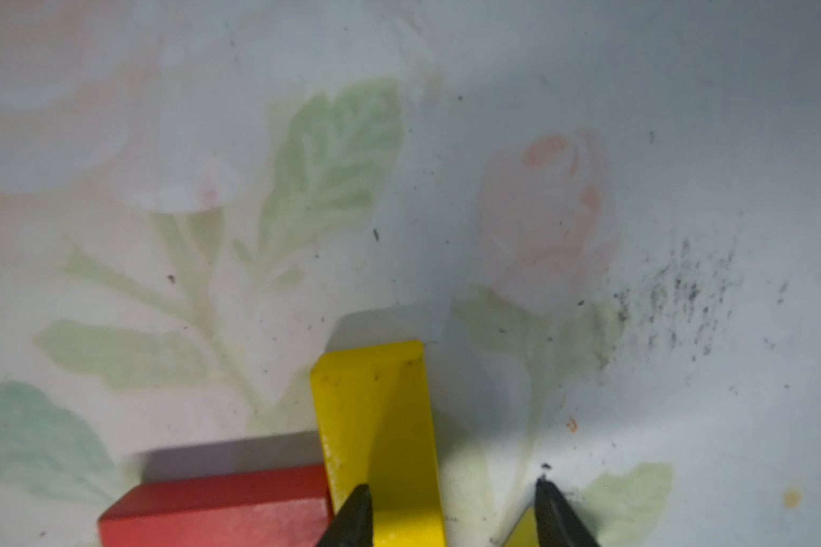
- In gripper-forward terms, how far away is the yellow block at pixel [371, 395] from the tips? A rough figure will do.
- Roughly 1 cm.
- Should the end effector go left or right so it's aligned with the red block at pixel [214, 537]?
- Left.
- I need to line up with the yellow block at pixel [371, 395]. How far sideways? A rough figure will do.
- Left 2 cm.
